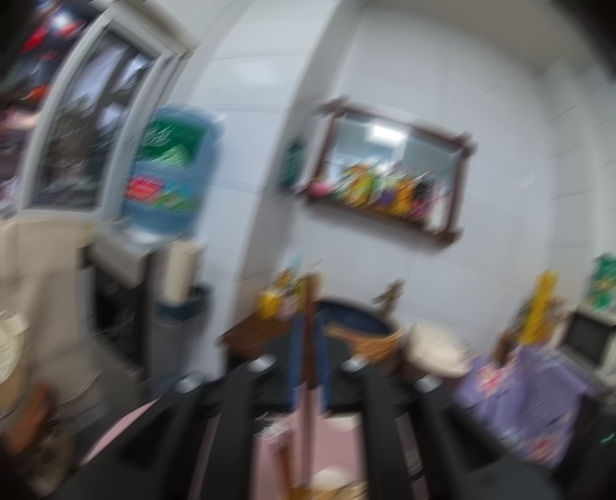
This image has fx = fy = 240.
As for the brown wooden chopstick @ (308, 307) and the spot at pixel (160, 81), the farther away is the spot at pixel (160, 81).
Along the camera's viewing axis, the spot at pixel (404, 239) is one hundred two centimetres out.
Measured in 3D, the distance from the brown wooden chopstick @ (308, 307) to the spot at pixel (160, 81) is one hundred two centimetres.
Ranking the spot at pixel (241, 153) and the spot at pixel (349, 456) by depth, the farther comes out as the spot at pixel (241, 153).
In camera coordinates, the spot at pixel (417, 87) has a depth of ninety-three centimetres.
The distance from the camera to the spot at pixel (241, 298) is eighty-one centimetres.
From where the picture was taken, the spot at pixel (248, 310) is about ninety-one centimetres away.
